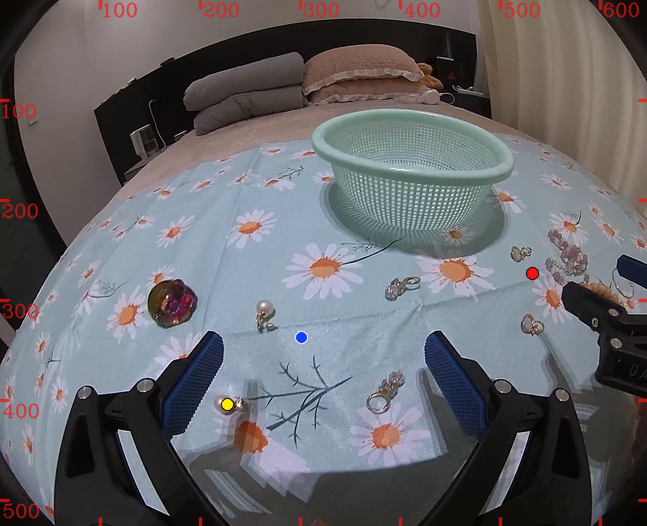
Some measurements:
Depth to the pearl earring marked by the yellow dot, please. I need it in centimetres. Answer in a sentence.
Relative to the camera, the pearl earring marked by the yellow dot sits at a depth of 12.6 centimeters.

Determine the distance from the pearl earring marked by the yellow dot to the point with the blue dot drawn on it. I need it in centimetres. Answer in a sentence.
The actual distance between the pearl earring marked by the yellow dot and the point with the blue dot drawn on it is close to 6.5 centimeters.

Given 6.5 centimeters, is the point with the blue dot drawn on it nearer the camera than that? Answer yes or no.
no

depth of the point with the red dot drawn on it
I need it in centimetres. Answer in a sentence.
Relative to the camera, the point with the red dot drawn on it sits at a depth of 16.1 centimeters.

